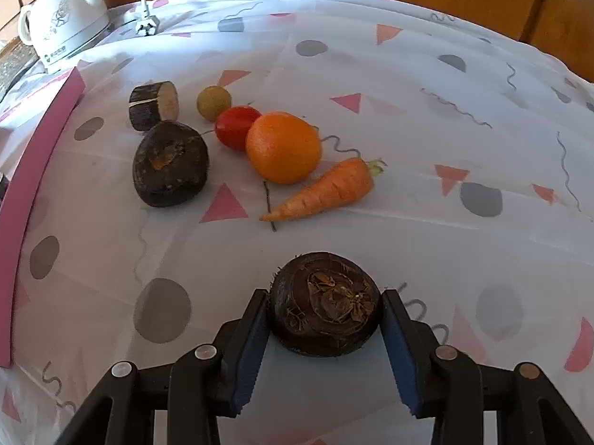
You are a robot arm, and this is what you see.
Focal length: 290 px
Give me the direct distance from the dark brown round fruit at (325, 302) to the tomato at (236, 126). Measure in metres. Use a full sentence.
The tomato at (236, 126) lies at a distance from the dark brown round fruit at (325, 302) of about 0.114 metres.
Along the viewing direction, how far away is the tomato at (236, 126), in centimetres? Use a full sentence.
The z-distance from the camera to the tomato at (236, 126) is 16.0 centimetres.
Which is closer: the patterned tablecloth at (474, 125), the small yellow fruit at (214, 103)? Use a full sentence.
Of the patterned tablecloth at (474, 125) and the small yellow fruit at (214, 103), the shallower in depth is the small yellow fruit.
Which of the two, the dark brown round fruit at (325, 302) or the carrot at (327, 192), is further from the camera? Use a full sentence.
Measured from the camera, the farther of the dark brown round fruit at (325, 302) and the carrot at (327, 192) is the carrot.
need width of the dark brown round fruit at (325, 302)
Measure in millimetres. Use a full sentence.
Edge to edge, the dark brown round fruit at (325, 302) spans 44 millimetres.
